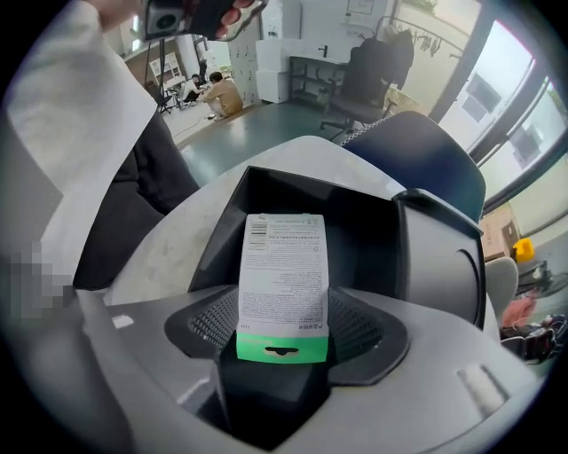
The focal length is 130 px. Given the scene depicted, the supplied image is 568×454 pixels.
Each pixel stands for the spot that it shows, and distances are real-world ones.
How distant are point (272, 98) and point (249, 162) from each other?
2.521 metres

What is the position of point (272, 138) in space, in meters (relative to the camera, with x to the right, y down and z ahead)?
(-0.149, -0.923, 1.319)

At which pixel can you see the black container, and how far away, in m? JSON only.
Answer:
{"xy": [222, 233], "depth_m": 0.088}

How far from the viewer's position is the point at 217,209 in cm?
15.0

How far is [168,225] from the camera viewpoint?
0.461 feet

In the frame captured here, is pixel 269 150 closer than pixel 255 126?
Yes

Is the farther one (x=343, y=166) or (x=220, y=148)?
(x=220, y=148)

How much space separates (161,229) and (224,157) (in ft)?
4.496

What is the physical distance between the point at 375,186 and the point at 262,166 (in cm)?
16.6

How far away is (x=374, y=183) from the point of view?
0.172m

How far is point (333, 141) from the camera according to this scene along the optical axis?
1205 mm

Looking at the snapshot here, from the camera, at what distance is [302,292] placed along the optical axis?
0.093m

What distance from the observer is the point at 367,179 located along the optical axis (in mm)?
174

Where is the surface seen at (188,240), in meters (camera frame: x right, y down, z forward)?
(-0.112, 0.021, 0.134)

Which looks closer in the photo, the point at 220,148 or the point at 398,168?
the point at 398,168

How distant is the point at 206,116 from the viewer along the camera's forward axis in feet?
5.833

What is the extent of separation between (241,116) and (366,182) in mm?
2226

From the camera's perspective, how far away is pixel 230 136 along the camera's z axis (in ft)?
4.582
